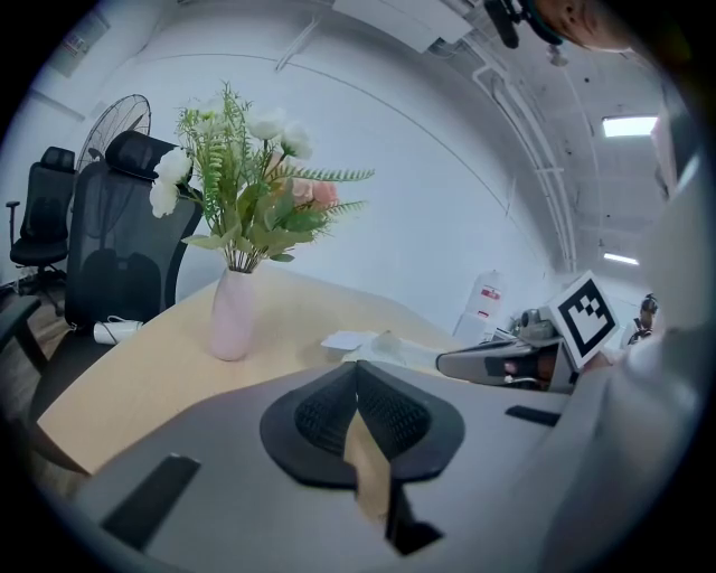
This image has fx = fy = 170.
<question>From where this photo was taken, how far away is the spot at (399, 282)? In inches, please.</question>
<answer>about 49.4 in</answer>
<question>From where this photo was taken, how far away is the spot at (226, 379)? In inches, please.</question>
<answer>about 6.4 in</answer>
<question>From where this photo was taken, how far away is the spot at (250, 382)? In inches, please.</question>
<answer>about 7.0 in</answer>
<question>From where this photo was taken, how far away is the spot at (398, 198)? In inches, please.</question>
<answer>about 43.8 in</answer>
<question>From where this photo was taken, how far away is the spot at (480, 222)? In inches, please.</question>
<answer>about 57.6 in</answer>
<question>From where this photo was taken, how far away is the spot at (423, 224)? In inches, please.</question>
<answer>about 48.2 in</answer>
